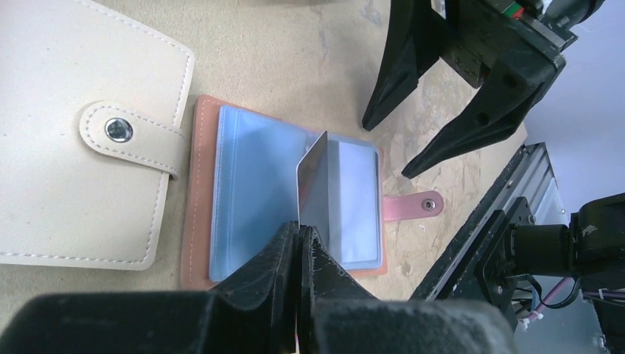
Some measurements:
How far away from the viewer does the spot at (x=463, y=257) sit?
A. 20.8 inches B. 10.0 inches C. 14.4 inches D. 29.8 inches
C.

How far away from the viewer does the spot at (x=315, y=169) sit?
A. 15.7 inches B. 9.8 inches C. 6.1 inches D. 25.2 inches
C.

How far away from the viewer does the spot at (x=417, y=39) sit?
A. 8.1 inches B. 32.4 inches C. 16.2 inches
A.

